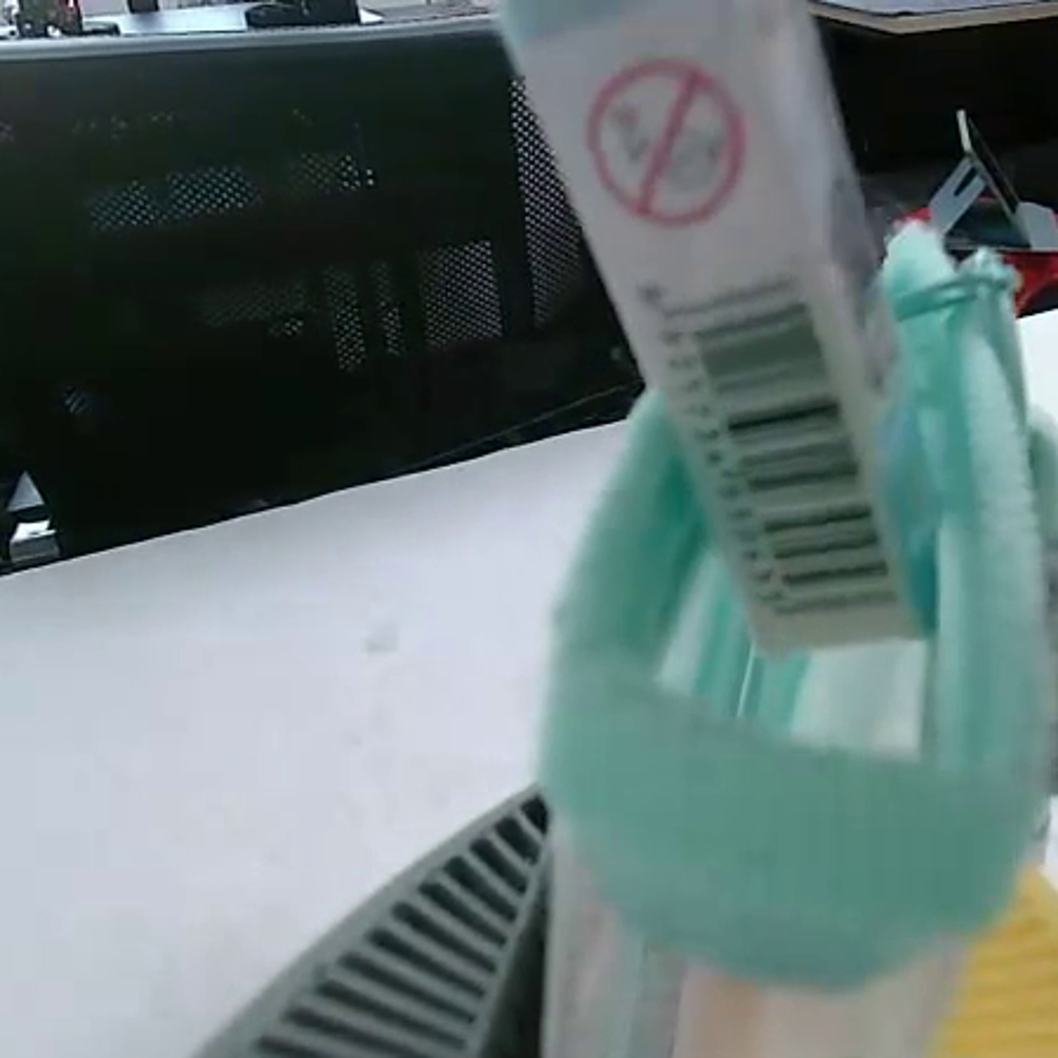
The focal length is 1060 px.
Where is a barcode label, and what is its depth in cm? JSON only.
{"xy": [757, 401], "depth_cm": 7.9}
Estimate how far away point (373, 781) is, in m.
0.336
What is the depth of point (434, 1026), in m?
0.086
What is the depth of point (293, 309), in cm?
61.3
